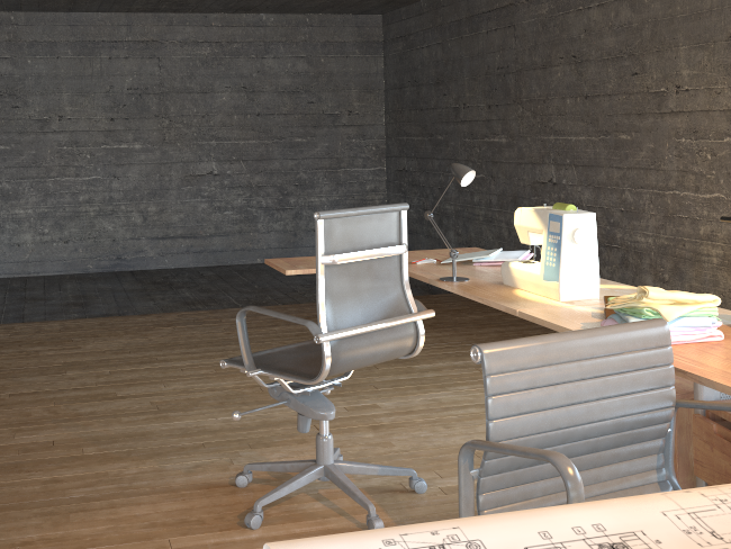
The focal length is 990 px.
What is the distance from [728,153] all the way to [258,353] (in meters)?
3.14

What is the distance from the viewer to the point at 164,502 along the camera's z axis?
3545 millimetres

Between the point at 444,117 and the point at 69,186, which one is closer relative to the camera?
the point at 444,117

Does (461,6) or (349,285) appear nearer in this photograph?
(349,285)

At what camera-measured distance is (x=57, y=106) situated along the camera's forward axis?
9.50m

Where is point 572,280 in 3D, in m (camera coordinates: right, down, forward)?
(0.62, 0.01, 3.07)

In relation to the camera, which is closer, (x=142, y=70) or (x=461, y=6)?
(x=461, y=6)

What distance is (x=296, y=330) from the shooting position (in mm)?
6471

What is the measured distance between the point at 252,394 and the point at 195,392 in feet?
0.96

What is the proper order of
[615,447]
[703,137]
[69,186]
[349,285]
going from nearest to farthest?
[615,447]
[349,285]
[703,137]
[69,186]

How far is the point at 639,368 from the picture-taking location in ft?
6.89

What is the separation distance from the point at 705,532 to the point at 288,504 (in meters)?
2.31

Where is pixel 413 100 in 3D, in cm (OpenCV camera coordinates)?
(48, -171, 975)

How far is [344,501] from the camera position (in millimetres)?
3557

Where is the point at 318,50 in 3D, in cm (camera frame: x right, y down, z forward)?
(-48, -235, 1026)

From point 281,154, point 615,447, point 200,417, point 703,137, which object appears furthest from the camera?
point 281,154

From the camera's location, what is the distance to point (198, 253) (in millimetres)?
10145

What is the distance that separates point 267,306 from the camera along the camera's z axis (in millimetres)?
7344

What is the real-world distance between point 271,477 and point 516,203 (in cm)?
453

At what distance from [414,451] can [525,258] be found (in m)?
0.88

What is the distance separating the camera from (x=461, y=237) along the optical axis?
29.2ft

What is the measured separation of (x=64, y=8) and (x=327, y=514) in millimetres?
7127

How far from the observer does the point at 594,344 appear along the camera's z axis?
6.70 feet
